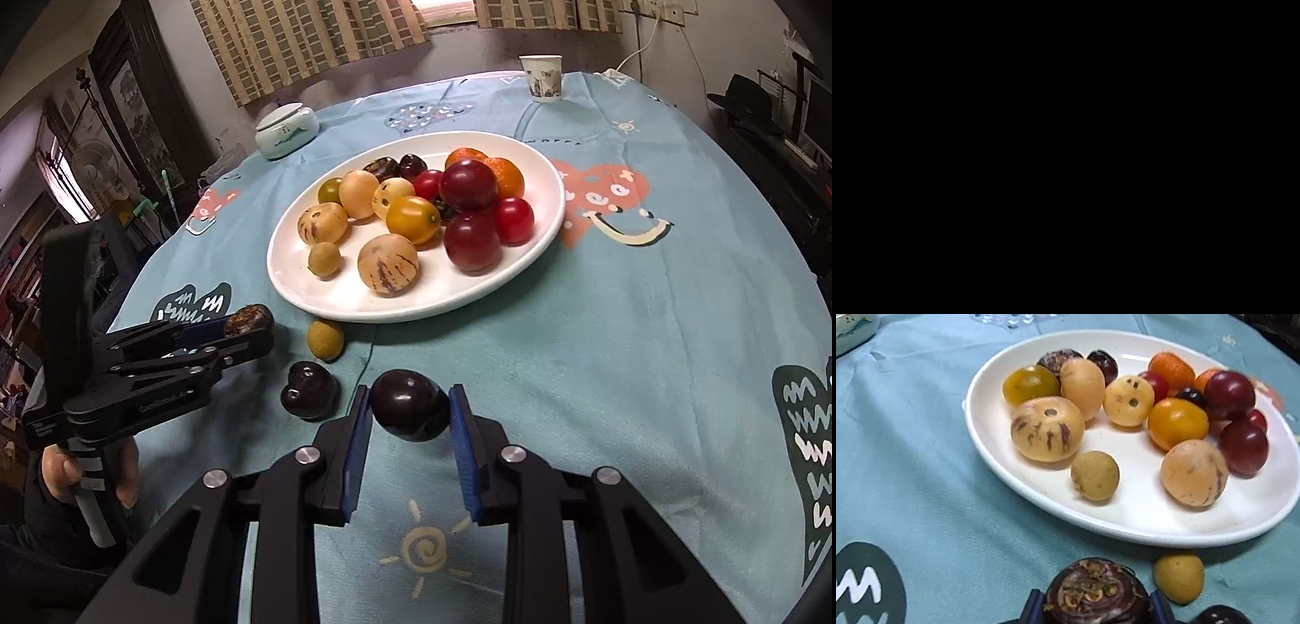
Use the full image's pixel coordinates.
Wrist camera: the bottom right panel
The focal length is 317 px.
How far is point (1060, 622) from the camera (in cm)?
10.5
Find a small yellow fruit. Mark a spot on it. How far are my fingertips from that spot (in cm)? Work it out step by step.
Where the fingertips would meet: pixel (1095, 598), depth ≈ 13.1 cm
Small yellow fruit: pixel (1179, 577), depth ≈ 14.8 cm
Forward = object depth - fingertip depth = 14.8 - 13.1 = 1.7 cm
Right of the fingertips ≈ 4.1 cm
Down from the fingertips ≈ -0.5 cm
Straight-line distance = √(forward² + right² + down²) = √(1.7² + 4.1² + (-0.5)²) = 4.5 cm
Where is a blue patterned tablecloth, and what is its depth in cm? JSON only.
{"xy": [890, 477], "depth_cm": 18.1}
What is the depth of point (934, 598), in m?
0.140
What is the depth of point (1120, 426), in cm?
23.3
